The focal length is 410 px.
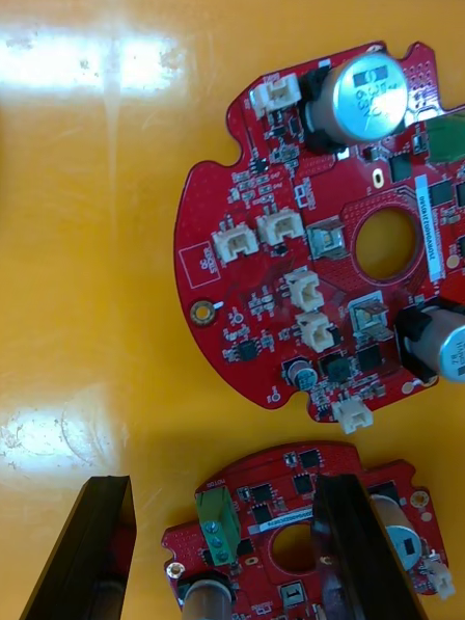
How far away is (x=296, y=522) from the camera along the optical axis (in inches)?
5.37

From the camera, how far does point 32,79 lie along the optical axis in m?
0.091

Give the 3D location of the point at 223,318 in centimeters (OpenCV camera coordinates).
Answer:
(-0.2, 0.2, 9.9)

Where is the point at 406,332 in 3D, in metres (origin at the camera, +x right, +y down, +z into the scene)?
(0.045, 0.006, 0.107)

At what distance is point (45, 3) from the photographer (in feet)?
0.283

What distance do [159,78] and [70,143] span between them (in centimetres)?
2.6

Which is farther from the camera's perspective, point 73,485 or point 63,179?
point 73,485

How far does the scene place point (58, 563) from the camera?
0.251 ft

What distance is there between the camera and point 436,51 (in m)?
0.094

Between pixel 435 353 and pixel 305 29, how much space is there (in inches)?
3.22

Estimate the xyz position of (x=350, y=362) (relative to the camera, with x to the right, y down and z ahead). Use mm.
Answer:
(31, 14, 109)

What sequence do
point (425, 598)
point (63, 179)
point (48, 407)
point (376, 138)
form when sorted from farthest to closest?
point (425, 598), point (48, 407), point (63, 179), point (376, 138)

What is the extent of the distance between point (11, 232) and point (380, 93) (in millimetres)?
91

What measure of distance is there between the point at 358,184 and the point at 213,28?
49mm

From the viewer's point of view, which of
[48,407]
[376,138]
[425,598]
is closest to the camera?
[376,138]

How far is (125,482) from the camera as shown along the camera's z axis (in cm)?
9.6

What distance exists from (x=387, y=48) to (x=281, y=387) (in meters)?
0.087

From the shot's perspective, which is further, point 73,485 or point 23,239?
point 73,485

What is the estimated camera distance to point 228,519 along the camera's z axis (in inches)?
4.89

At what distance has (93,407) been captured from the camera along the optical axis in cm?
12.2

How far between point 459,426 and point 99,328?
11.7cm

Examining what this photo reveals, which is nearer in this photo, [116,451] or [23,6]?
[23,6]

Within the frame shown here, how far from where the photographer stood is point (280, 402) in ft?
0.358
